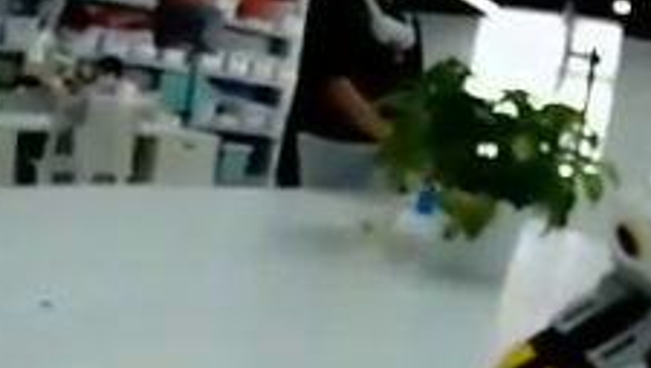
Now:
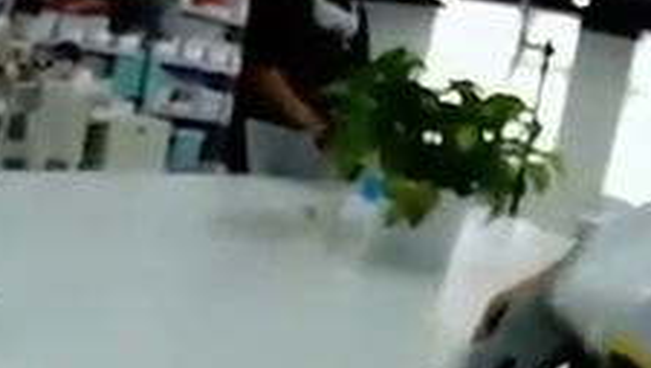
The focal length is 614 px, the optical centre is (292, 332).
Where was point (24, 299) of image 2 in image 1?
[84, 316]
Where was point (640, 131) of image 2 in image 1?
out of view
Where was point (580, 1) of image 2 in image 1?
[621, 8]
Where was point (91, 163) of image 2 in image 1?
[140, 177]
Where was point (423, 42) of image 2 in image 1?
[468, 52]
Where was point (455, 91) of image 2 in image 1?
[510, 101]
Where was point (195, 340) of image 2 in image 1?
[260, 357]
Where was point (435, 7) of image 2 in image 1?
[478, 17]
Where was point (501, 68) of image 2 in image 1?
[549, 77]
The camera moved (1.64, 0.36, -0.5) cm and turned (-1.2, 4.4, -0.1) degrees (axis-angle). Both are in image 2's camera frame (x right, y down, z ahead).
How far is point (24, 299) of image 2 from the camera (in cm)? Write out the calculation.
Same point in image 1: (84, 316)
Lens distortion: too large to triangulate
Depth ≈ 51.5 cm
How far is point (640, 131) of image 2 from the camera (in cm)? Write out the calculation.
Same point in image 1: out of view, so can't triangulate
Depth ≈ 420.2 cm
